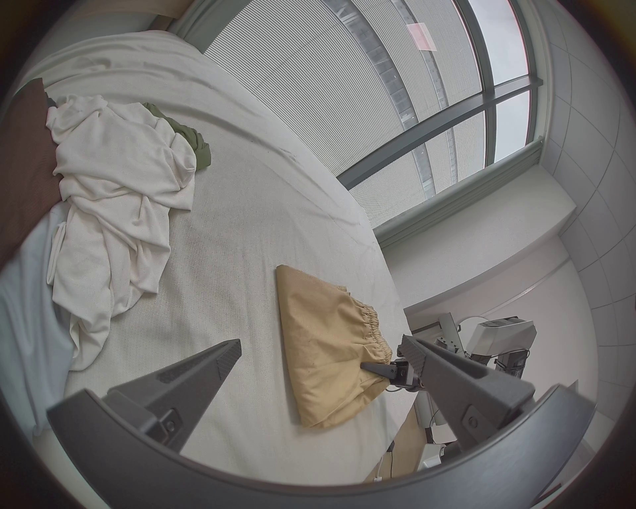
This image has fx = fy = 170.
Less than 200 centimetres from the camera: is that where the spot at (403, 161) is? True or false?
True.

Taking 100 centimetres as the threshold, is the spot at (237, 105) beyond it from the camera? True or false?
False.

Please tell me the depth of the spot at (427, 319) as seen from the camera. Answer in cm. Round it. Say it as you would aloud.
Two hundred ten centimetres.

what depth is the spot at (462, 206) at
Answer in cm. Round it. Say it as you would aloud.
One hundred fifty-four centimetres.

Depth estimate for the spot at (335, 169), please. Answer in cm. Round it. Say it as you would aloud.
One hundred thirty-one centimetres.

